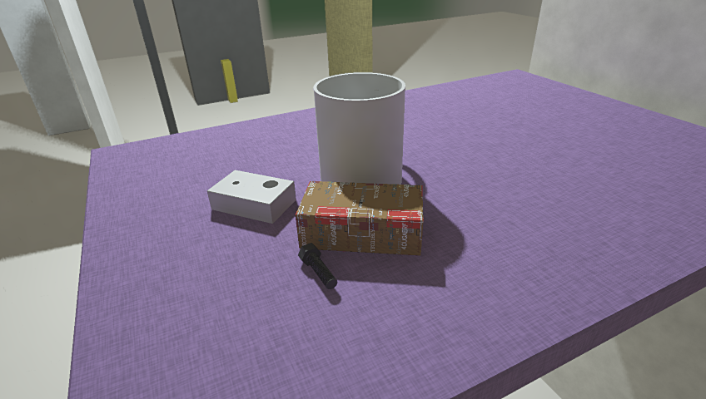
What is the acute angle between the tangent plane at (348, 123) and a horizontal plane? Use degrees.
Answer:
90°
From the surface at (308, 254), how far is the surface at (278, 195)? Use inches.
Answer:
3 in
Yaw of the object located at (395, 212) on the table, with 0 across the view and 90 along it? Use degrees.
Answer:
7°
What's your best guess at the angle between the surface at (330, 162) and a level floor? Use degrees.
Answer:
90°
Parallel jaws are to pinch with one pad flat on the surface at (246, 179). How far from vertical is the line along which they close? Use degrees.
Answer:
0°
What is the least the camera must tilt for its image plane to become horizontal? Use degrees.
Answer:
58°
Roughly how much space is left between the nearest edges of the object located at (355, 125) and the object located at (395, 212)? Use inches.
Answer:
1 in
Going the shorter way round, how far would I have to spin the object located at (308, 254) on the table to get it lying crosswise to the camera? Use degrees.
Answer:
61°
